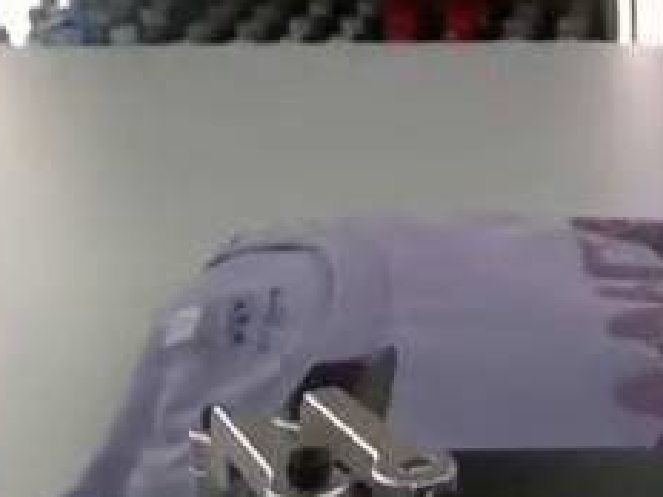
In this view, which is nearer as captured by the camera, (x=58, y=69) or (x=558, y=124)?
(x=558, y=124)

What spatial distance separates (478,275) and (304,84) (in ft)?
0.910

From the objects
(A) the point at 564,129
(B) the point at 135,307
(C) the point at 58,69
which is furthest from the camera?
(C) the point at 58,69

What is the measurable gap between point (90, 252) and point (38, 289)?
2.8 centimetres

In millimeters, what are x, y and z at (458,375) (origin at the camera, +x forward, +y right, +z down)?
(301, 40, 40)

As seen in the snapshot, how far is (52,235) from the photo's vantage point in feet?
1.590

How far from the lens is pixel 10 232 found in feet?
1.612

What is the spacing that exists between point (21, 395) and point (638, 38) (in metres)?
0.767

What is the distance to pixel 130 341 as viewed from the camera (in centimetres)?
40.5

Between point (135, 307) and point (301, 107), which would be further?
point (301, 107)

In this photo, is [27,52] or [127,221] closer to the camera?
[127,221]

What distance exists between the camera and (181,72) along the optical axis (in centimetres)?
62.5

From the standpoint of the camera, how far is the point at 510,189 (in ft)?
1.454

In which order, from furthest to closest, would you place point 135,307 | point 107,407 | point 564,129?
1. point 564,129
2. point 135,307
3. point 107,407

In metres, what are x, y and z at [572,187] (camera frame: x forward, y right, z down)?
(0.435, 0.113, -0.028)

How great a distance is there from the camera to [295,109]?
55.2 centimetres

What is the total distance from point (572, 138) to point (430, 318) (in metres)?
0.196

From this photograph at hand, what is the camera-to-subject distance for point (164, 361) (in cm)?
33.1

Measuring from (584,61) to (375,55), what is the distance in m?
0.134

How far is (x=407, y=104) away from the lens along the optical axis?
536mm

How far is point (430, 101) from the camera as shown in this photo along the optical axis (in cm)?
53.5

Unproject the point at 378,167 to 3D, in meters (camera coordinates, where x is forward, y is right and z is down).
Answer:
(0.483, 0.025, -0.041)

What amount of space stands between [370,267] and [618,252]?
9.2cm
